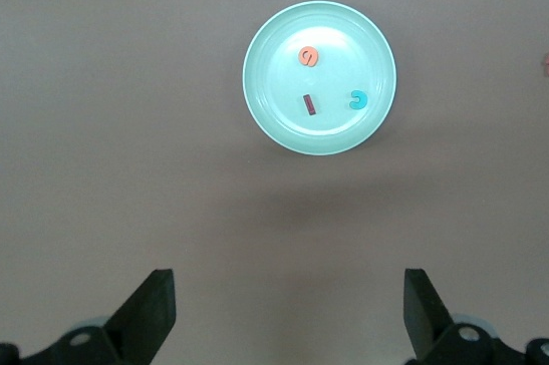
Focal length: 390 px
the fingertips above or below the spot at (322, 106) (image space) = below
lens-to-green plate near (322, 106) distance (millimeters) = 524
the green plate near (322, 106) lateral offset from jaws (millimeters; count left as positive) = -20
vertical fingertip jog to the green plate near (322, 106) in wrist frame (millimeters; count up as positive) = 62
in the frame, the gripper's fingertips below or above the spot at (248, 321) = above
